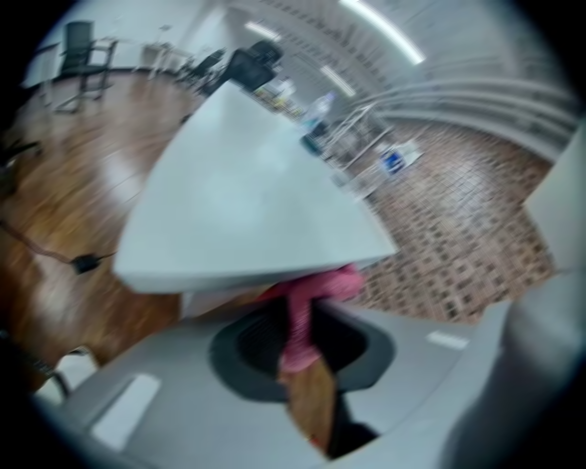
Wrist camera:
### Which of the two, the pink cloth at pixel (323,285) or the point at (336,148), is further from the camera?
The point at (336,148).

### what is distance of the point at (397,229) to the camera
116 cm.

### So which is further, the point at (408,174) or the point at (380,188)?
The point at (380,188).

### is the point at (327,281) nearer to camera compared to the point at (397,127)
Yes.

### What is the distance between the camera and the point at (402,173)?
140 cm.

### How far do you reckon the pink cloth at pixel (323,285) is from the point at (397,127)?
336 cm.

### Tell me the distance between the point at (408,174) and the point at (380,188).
39 cm.

